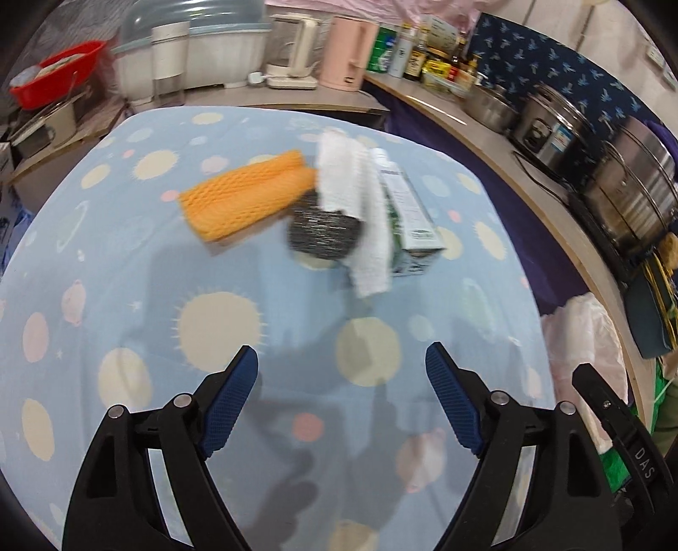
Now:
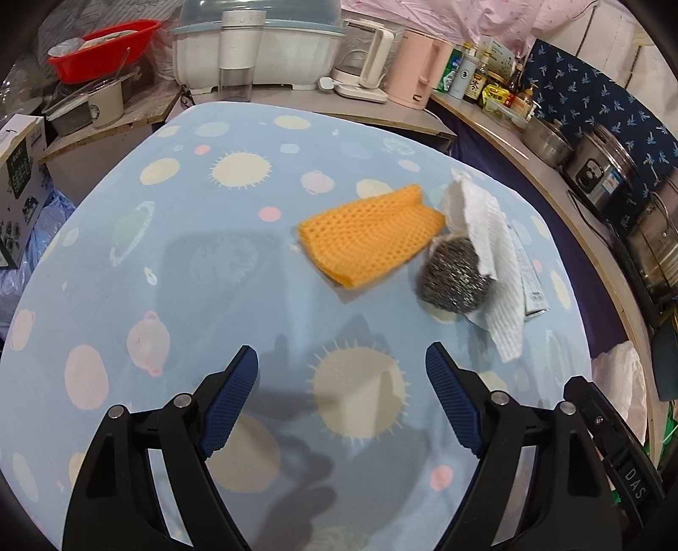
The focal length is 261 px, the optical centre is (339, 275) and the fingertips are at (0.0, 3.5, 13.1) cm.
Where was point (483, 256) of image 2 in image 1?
[331, 194]
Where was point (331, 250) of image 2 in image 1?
[202, 213]
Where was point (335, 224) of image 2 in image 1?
[207, 192]
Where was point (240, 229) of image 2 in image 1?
[145, 210]
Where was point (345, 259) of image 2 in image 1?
[212, 218]
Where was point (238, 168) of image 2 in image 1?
[153, 164]
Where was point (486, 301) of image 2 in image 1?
[356, 244]
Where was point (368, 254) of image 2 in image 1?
[232, 212]
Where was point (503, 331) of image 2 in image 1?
[363, 267]
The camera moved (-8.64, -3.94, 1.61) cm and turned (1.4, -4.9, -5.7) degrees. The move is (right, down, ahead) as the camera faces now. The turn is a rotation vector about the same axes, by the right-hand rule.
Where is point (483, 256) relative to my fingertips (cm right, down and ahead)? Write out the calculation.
Same point in image 1: (331, 194)
Lens distortion: too large to triangulate
Estimated depth ~ 16.3 cm
Right of the camera ~ 10.0 cm
Down from the camera ~ -1.4 cm
Offset = (right, down, depth) - fingertips = (10.0, -1.4, 16.3) - (0.0, 3.5, 13.1) = (10.0, -4.9, 3.2) cm
Between the fingers? no
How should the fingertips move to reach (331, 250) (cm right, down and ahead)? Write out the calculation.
Same point in image 1: (202, 213)
Lens distortion: too large to triangulate
Estimated depth ~ 18.6 cm
Right of the camera = (x - centre x) * depth / focal length = (331 - 339) * 18.6 / 261 = -0.6 cm
Down from the camera = (y - centre y) * depth / focal length = (250 - 275) * 18.6 / 261 = -1.8 cm
Offset = (right, down, depth) - fingertips = (-0.6, -1.8, 18.6) - (0.0, 3.5, 13.1) = (-0.6, -5.3, 5.5) cm
Between the fingers? no
